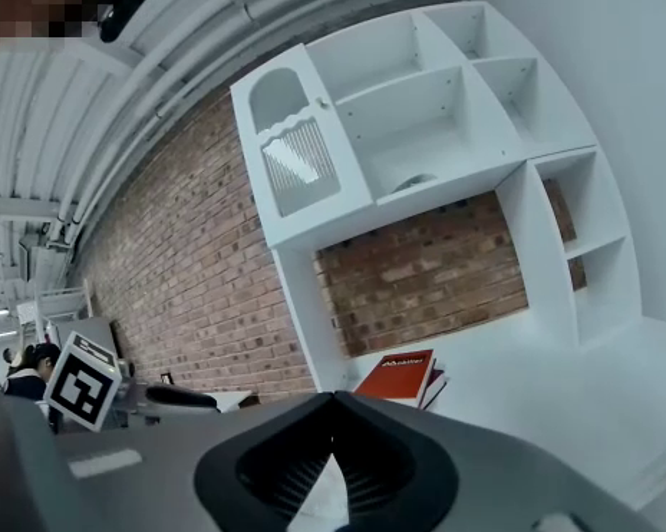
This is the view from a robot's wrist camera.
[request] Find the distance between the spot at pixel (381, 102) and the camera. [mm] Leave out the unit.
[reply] 555
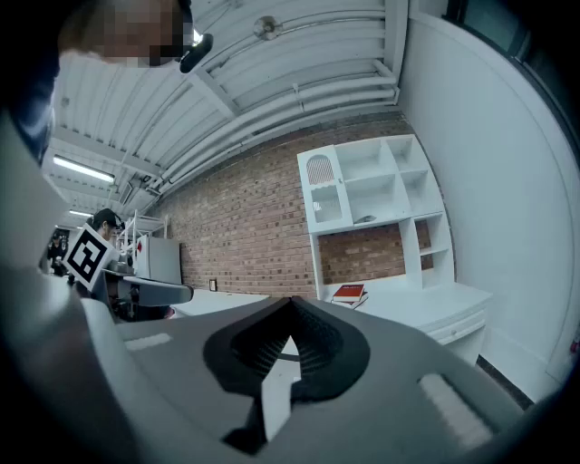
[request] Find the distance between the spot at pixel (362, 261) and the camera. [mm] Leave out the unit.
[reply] 1068
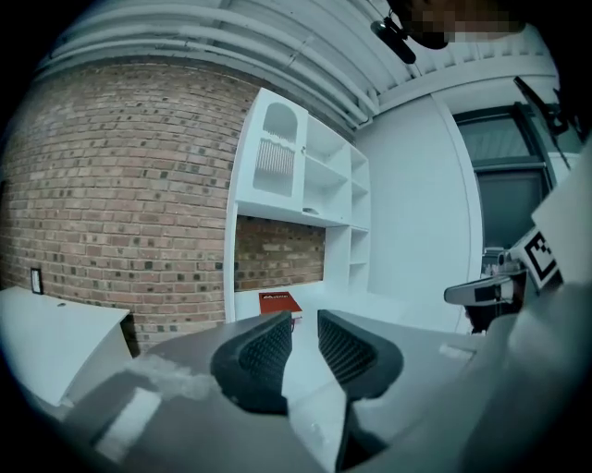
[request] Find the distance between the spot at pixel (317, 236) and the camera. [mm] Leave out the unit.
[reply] 1113
